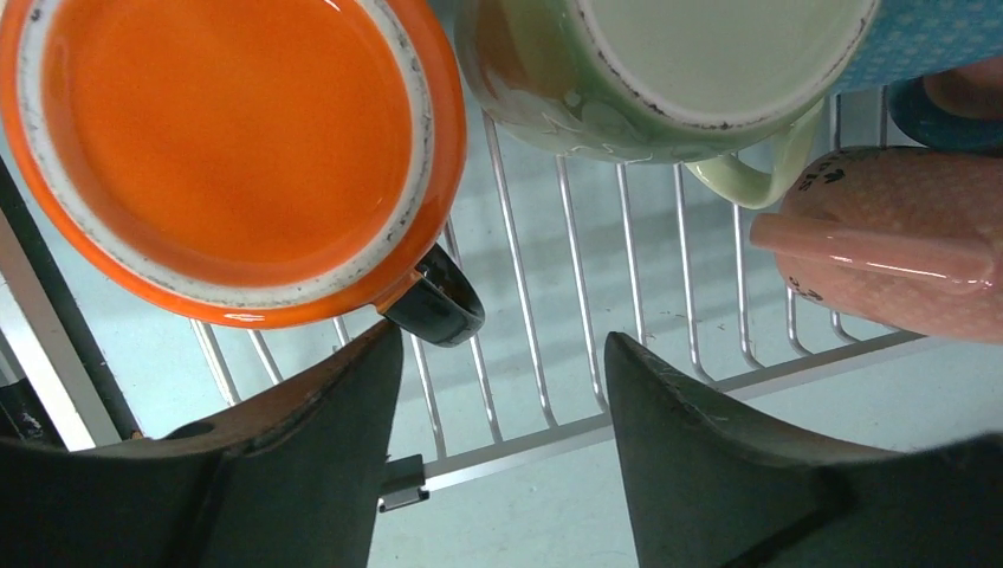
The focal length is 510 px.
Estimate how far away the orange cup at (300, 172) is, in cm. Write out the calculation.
Actual size ≈ 7.7 cm
Endpoints: (23, 172), (460, 172)
Size in the image = 460 - 23 = 437 px
Depth = focal length * actual size / size in the image = 510 * 7.7 / 437 = 9.0 cm
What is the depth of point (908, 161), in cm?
17.6
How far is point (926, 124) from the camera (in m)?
0.188
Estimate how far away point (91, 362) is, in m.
0.225
